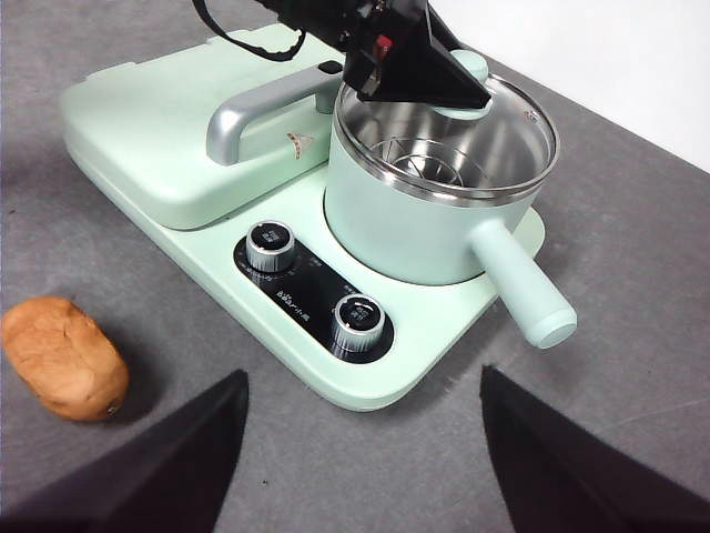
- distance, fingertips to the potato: 25.3cm
